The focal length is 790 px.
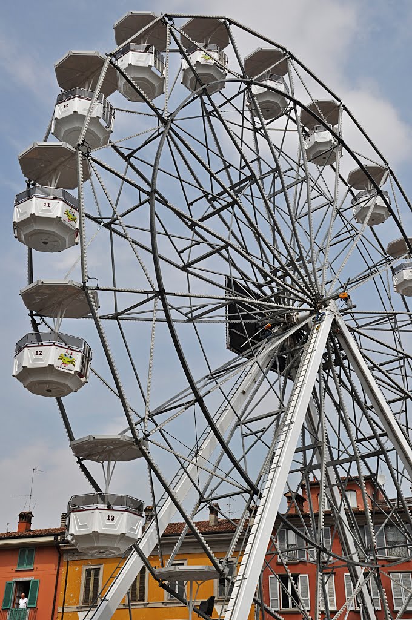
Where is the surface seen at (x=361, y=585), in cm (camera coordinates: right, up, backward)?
(286, -507, -1446)

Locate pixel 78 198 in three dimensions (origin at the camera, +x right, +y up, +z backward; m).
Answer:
(-1.90, 1.67, -11.74)

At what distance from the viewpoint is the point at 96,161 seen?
40.7ft

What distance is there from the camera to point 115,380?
438 inches

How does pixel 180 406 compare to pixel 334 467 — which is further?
pixel 334 467

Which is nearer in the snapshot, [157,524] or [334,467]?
[157,524]

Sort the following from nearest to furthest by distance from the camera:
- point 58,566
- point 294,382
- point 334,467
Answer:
1. point 294,382
2. point 334,467
3. point 58,566

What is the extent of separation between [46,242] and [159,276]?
9.26ft

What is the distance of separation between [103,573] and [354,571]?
12.5m

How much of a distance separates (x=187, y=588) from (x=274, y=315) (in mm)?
13506

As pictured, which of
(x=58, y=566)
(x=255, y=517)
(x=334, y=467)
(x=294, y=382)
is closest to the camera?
(x=255, y=517)

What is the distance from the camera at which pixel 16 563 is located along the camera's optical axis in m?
27.2

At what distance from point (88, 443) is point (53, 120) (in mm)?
5663

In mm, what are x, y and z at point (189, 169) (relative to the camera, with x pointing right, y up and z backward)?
(-317, 2670, -14977)

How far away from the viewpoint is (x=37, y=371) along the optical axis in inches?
482

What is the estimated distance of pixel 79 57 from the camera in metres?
14.1

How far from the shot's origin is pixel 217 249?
13797mm

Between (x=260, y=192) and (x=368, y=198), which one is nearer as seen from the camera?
(x=260, y=192)

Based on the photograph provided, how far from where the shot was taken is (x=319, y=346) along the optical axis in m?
13.6

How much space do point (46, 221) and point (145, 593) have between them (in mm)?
16910

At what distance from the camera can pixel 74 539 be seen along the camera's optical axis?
1188 centimetres

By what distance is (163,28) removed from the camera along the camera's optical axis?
15102mm

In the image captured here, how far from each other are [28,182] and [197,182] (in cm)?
329
